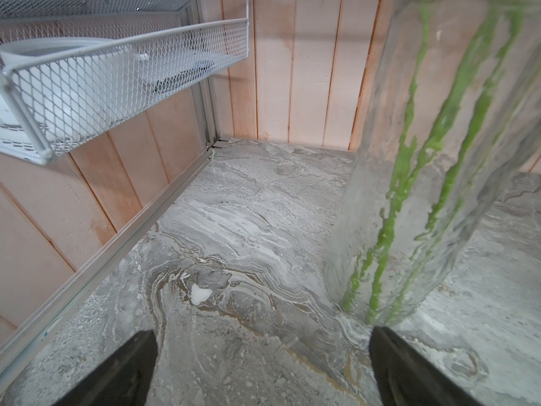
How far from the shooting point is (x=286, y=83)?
422 mm

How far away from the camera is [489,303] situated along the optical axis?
20.5 cm

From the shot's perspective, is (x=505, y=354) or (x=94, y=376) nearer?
(x=94, y=376)

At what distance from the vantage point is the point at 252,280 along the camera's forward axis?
0.224 meters

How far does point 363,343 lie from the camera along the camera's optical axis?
0.590ft

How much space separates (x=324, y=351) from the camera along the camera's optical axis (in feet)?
0.576

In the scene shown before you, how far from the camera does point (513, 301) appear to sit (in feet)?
0.677

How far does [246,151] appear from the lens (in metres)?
0.424

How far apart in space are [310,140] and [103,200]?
36.9cm

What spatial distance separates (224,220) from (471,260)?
27.2cm

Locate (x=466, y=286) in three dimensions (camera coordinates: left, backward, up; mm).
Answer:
(-183, -217, -73)

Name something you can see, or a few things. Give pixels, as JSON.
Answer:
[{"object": "tall clear glass cylinder vase", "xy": [435, 176]}]

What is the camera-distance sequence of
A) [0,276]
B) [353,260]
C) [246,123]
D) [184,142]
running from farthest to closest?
[246,123], [184,142], [0,276], [353,260]

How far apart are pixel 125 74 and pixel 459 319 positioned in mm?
332

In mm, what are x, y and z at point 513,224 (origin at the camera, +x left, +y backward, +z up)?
(-283, -274, -23)

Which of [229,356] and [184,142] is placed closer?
[229,356]

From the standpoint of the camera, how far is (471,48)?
0.081 m

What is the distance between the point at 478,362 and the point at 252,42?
0.472 m
